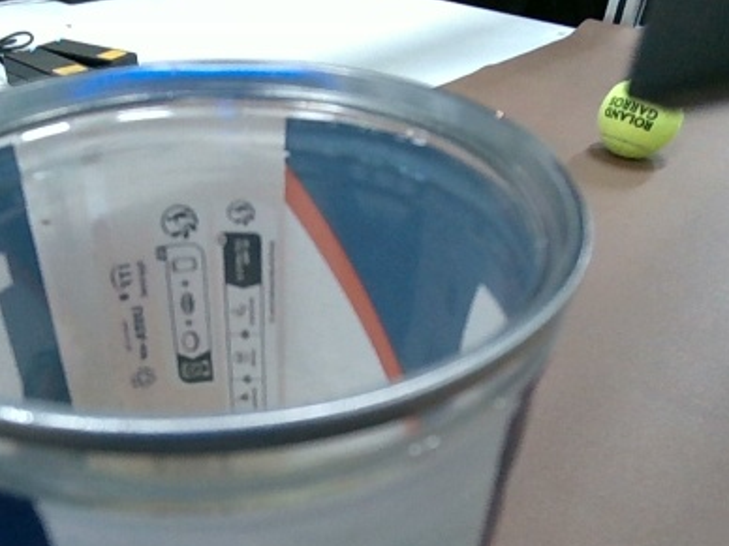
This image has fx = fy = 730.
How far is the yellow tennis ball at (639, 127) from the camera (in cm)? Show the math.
Actual span ≈ 6.7 cm
Edge pixels: (600, 107), (668, 142)
Span in pixels = √((668 - 600)² + (142 - 107)²) = 76 px
Depth = focal length × actual span / span in pixels = 730 × 6.7 / 76 = 64.4 cm
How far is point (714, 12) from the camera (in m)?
0.157
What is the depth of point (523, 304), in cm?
9.9
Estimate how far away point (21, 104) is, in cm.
12.5
